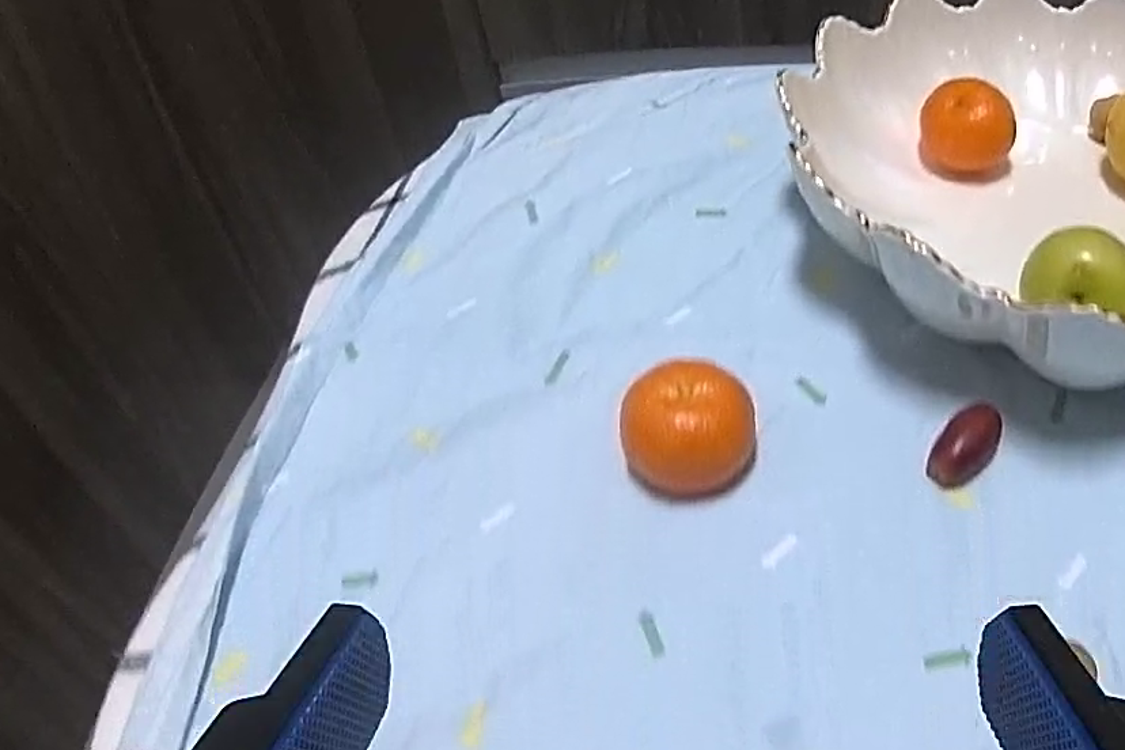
(1) Find the true width of the orange.
a: 2.0cm b: 4.4cm c: 21.4cm d: 9.7cm
Solution: b
